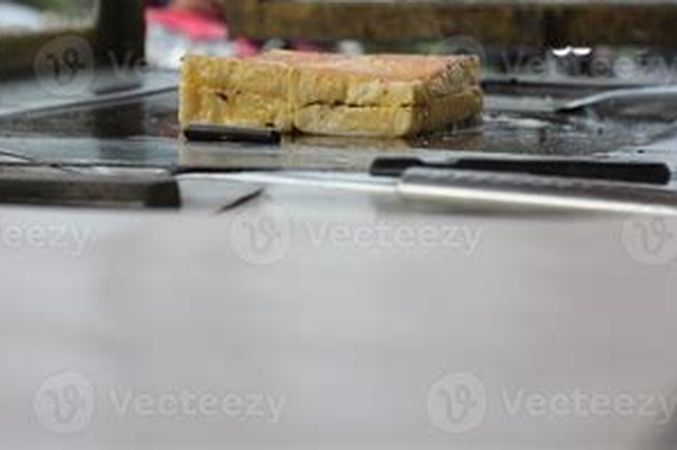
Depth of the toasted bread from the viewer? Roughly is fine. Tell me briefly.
Maybe 4 ft.

